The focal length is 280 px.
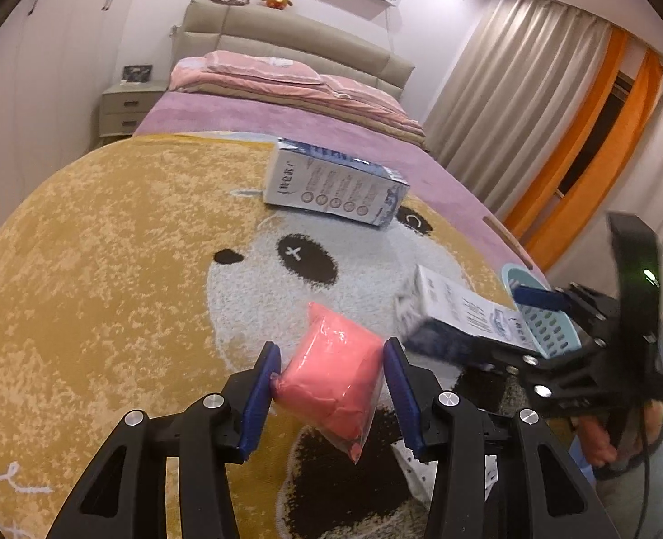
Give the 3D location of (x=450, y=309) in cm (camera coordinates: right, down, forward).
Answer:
(8.1, 2.7, 17.7)

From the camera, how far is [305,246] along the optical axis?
0.752 feet

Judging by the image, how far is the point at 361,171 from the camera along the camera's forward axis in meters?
0.239

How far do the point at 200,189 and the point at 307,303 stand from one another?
5.87 inches

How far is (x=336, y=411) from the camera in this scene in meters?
0.095

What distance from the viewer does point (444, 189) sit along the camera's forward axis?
122.9 cm

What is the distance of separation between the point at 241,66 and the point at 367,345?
1584 millimetres

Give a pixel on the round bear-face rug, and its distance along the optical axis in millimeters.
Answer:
(107, 295), 133 millimeters

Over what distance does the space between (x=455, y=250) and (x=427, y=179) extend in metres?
1.015

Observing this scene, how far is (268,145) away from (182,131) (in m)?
0.616

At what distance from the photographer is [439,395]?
75mm

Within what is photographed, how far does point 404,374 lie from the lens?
9.0cm

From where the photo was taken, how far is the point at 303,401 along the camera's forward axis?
9.6 cm

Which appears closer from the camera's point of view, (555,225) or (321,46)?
(555,225)

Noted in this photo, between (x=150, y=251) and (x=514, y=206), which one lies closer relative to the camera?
(x=150, y=251)

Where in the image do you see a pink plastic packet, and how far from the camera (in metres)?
(333,379), 0.103 metres

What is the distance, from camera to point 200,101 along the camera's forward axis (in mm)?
991

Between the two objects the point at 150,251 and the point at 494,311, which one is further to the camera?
the point at 494,311

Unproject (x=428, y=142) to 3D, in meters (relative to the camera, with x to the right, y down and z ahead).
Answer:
(0.949, -1.253, 2.426)
